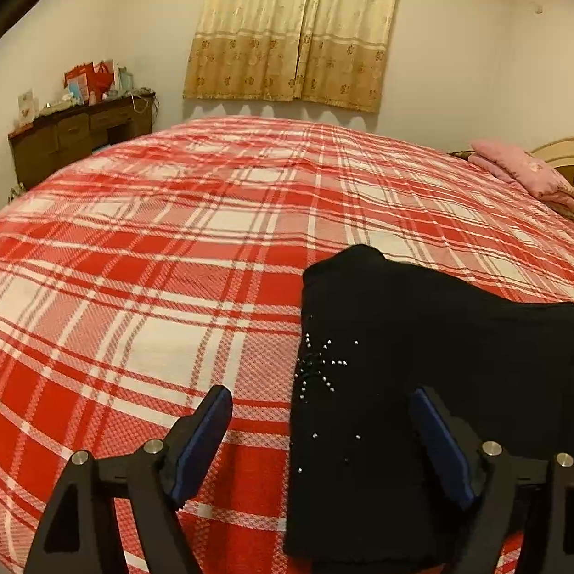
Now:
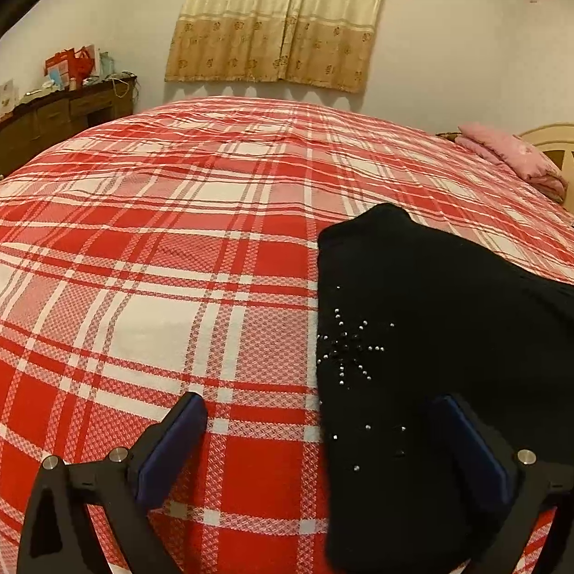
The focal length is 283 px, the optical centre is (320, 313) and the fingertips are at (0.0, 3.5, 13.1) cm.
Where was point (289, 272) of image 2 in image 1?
[287, 301]
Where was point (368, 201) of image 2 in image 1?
[370, 229]
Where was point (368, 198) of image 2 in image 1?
[370, 226]
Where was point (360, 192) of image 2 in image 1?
[363, 220]
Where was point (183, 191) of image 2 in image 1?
[196, 219]
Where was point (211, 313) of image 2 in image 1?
[215, 337]
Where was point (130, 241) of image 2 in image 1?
[147, 268]
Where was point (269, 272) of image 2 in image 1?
[269, 301]
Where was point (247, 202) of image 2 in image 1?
[254, 232]
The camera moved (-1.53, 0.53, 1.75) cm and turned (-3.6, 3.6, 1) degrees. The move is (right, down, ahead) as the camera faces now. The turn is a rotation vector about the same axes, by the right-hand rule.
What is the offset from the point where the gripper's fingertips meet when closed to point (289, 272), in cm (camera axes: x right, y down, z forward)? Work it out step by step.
Match in image 1: (287, 301)
Lens distortion: small
Without the rotation = (287, 301) rotated by (3.6, -3.6, -1) degrees = (268, 284)
Disparity in x = 268 - 289 = -21 px
Pixels from centre = 268 - 320 = -52 px
Depth = (focal length · move right - pixels from centre · move ahead) / disparity = (283 · (-1.53) - (-52) · 1.75) / (-21) = (-432.99 - (-91)) / (-21) = -341.99 / (-21) = 16.3 cm
Right of the camera = (x - centre x) · depth / focal length = (289 - 320) · 16.3 / 283 = -1.8 cm
Down from the camera = (y - centre y) · depth / focal length = (272 - 313) · 16.3 / 283 = -2.4 cm
From the fingertips = (right, down, depth) - fingertips = (-1.8, -2.4, 16.3) - (0.0, 3.5, 13.1) = (-1.8, -5.9, 3.2) cm
If I closed now, would that point be between the fingertips? no
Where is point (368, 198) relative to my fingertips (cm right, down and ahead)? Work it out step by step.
Match in image 1: (370, 226)
Lens distortion: small
Without the rotation = (370, 226) rotated by (3.6, -3.6, -1) degrees = (351, 206)
Disparity in x = 351 - 368 = -17 px
Pixels from centre = 351 - 320 = 31 px
Depth = (focal length · move right - pixels from centre · move ahead) / disparity = (283 · (-1.53) - 31 · 1.75) / (-17) = (-432.99 - 54.25) / (-17) = -487.24 / (-17) = 28.7 cm
Right of the camera ≈ 5.2 cm
Down from the camera ≈ -12.5 cm
From the fingertips = (right, down, depth) - fingertips = (5.2, -12.5, 28.7) - (0.0, 3.5, 13.1) = (5.2, -16.0, 15.6) cm
If I closed now, would that point be between the fingertips? no
